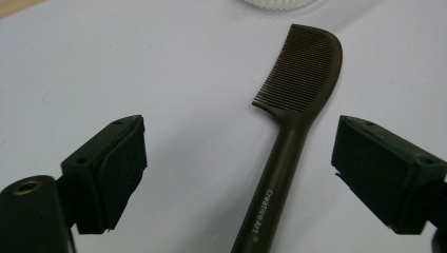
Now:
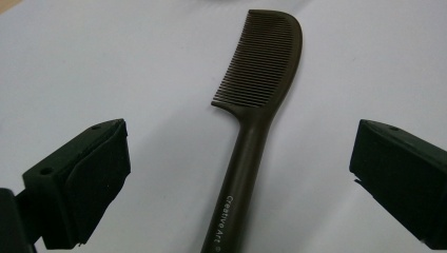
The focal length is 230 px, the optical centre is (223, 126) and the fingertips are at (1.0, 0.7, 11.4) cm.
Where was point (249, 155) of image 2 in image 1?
[289, 155]
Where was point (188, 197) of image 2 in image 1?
[222, 188]
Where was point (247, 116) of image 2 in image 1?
[287, 119]
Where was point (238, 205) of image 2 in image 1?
[276, 198]
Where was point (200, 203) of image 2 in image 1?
[235, 196]
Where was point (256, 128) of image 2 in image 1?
[296, 130]
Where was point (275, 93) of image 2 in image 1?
[315, 101]
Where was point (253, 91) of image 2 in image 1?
[293, 97]
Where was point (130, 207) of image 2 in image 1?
[161, 193]
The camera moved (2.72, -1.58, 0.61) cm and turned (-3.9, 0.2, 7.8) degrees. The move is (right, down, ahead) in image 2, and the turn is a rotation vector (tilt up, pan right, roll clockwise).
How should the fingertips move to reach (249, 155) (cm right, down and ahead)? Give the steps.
Same point in image 1: (289, 155)
Lens distortion: small
Corrected for the turn = (289, 155) rotated by (3.9, -0.2, -7.8) degrees = (290, 130)
Shift in x = 290 - 249 = 41 px
Pixels from centre = 290 - 223 = 67 px
Depth = (focal length * move right - pixels from centre * move ahead) / shift = (230 * 2.72 - 67 * 0.61) / 41 = (625.6 - 40.87) / 41 = 584.73 / 41 = 14.3 cm
Right of the camera = (x - centre x) * depth / focal length = (249 - 223) * 14.3 / 230 = 1.6 cm
Down from the camera = (y - centre y) * depth / focal length = (155 - 126) * 14.3 / 230 = 1.8 cm
Offset = (right, down, depth) - fingertips = (1.6, 1.8, 14.3) - (1.0, 0.7, 11.4) = (0.6, 1.1, 2.9) cm
Between the fingers? no
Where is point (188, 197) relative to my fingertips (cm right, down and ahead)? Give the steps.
Same point in image 1: (222, 188)
Lens distortion: small
Corrected for the turn = (222, 188) rotated by (3.9, -0.2, -7.8) degrees = (228, 171)
Shift in x = 228 - 188 = 40 px
Pixels from centre = 228 - 223 = 5 px
Depth = (focal length * move right - pixels from centre * move ahead) / shift = (230 * 2.72 - 5 * 0.61) / 40 = (625.6 - 3.05) / 40 = 622.55 / 40 = 15.6 cm
Right of the camera = (x - centre x) * depth / focal length = (188 - 223) * 15.6 / 230 = -2.4 cm
Down from the camera = (y - centre y) * depth / focal length = (197 - 126) * 15.6 / 230 = 4.8 cm
Offset = (right, down, depth) - fingertips = (-2.4, 4.8, 15.6) - (1.0, 0.7, 11.4) = (-3.4, 4.1, 4.2) cm
Between the fingers? no
